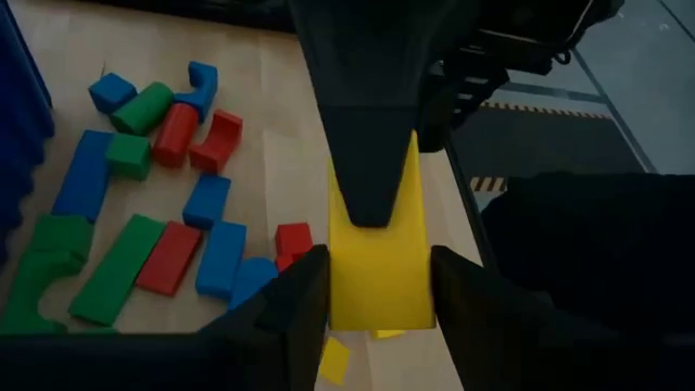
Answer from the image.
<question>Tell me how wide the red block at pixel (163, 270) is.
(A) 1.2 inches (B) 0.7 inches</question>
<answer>(A)</answer>
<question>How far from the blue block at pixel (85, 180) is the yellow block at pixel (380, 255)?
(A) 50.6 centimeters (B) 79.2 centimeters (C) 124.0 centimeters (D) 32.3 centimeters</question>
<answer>(D)</answer>
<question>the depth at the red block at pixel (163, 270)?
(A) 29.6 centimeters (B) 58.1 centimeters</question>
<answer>(A)</answer>
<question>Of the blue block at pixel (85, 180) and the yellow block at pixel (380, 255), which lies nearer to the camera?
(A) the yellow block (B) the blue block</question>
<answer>(A)</answer>
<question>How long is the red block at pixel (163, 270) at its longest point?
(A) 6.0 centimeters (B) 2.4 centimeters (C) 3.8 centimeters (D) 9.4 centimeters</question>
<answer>(A)</answer>
